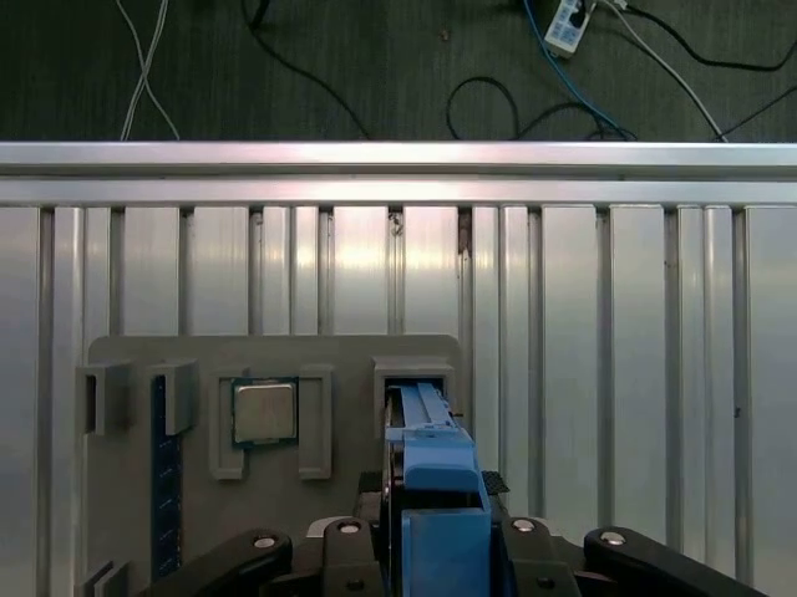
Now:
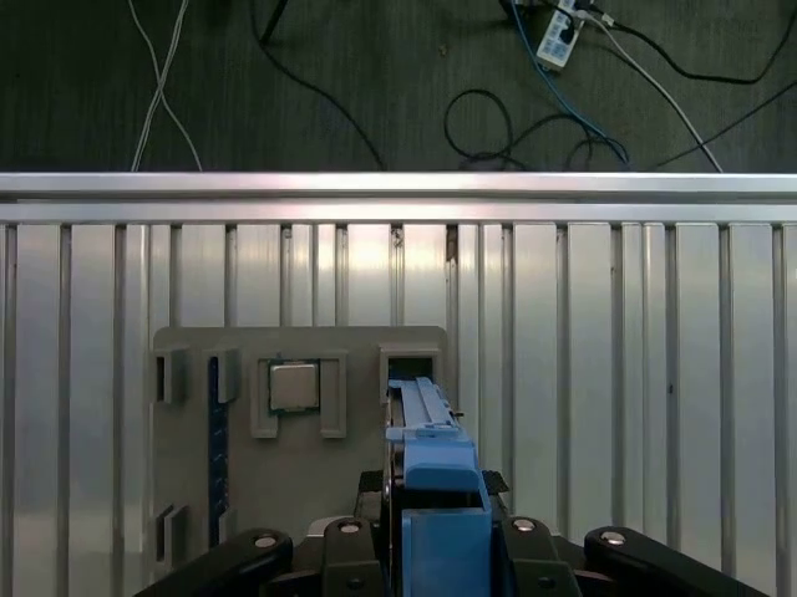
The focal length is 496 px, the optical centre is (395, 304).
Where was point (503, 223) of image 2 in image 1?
[529, 205]
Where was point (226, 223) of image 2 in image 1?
[180, 205]
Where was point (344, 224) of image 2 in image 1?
[329, 207]
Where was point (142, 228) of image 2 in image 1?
[75, 211]
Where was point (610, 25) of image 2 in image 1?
[623, 8]
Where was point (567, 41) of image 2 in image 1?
[577, 25]
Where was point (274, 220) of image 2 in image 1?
[241, 202]
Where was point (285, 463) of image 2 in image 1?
[254, 509]
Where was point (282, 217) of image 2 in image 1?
[250, 197]
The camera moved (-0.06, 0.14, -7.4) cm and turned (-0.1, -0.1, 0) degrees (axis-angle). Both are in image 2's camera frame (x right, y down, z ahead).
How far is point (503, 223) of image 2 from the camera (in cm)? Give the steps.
In image 1: (529, 205)
Lens distortion: small
Without the rotation = (529, 205) rotated by (0.1, 0.1, 0) degrees = (530, 204)
Parallax in x = 530 - 503 = 27 px
Pixels from centre = 530 - 395 = 135 px
Depth = (focal length * move right - pixels from centre * move ahead) / parallax = (496 * (-0.06) - 135 * (-7.4)) / 27 = (-29.76 - (-999)) / 27 = 969.24 / 27 = 35.9 cm
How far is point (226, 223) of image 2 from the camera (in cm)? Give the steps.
In image 1: (180, 205)
Lens distortion: small
Without the rotation = (180, 205) rotated by (0.1, 0.1, 0) degrees = (181, 204)
Parallax in x = 181 - 226 = -45 px
Pixels from centre = 181 - 395 = -214 px
Depth = (focal length * move right - pixels from centre * move ahead) / parallax = (496 * (-0.06) - (-214) * (-7.4)) / (-45) = (-29.76 - 1583.6) / (-45) = -1613.36 / (-45) = 35.9 cm
